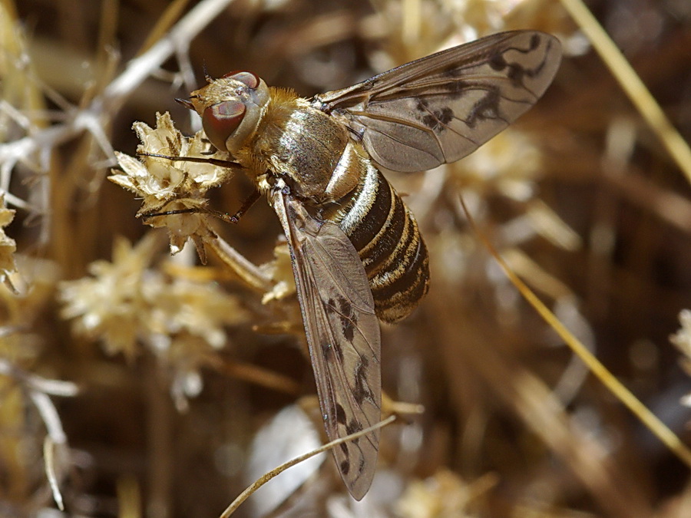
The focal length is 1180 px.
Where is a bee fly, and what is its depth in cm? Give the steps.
Location: (358, 199)
Opposite edges: (343, 480), (412, 61)
Apparent size = sqrt((412 - 343)**2 + (480 - 61)**2) = 425 px
True size ~ 1.5 cm
Depth = focal length * true size / apparent size = 1180 * 1.5 / 425 = 4.2 cm
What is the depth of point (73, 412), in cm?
5.5
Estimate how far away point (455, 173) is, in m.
0.055
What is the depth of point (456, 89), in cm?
4.5
